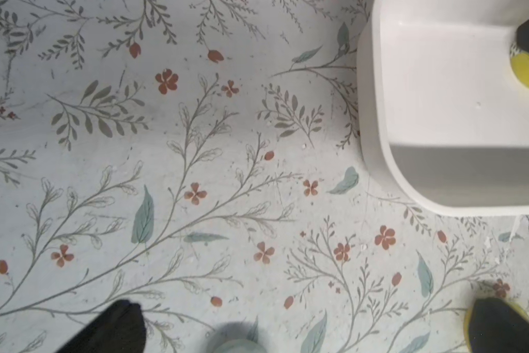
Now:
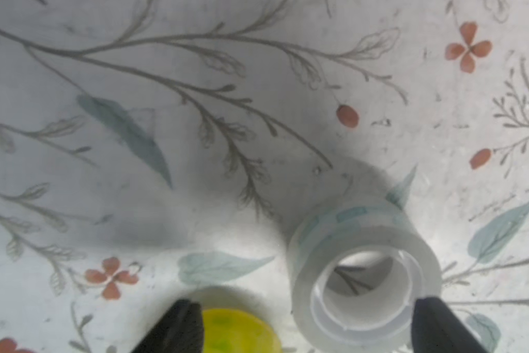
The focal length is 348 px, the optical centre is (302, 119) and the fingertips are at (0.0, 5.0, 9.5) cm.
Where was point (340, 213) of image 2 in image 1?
out of view
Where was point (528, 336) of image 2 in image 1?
out of view
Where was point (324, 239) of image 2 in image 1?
out of view
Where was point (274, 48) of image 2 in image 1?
[176, 281]
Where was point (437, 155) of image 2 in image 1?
[266, 307]
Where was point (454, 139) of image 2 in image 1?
[272, 296]
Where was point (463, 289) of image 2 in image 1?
out of view
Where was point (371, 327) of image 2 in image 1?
out of view
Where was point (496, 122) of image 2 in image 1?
[289, 282]
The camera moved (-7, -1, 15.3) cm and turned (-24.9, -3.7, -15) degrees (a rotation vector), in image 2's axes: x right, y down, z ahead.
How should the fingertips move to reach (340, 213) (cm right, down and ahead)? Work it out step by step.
Match in image 1: out of view, so can't triangulate
Estimated depth ≈ 11.0 cm
Right of the camera ≈ 1.2 cm
Down from the camera ≈ 2.8 cm
From the fingertips = (right, down, depth) - fingertips = (1.2, 2.8, 11.0) - (0.0, 5.0, 9.5) = (1.2, -2.2, 1.5) cm
Between the fingers? no
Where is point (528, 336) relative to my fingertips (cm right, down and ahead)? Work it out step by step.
Match in image 1: out of view, so can't triangulate
Estimated depth ≈ 14.5 cm
Right of the camera ≈ 9.4 cm
Down from the camera ≈ 8.5 cm
From the fingertips = (right, down, depth) - fingertips = (9.4, 8.5, 14.5) - (0.0, 5.0, 9.5) = (9.4, 3.5, 5.0) cm
Between the fingers? no
